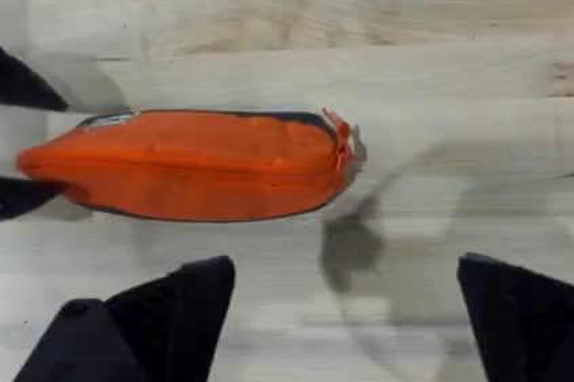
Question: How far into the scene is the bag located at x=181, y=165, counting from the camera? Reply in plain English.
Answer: Approximately 12.6 in.

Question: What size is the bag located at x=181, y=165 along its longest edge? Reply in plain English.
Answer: I make the bag located at x=181, y=165 about 8.7 in.

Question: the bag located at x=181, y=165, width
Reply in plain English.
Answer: 3.1 in wide.

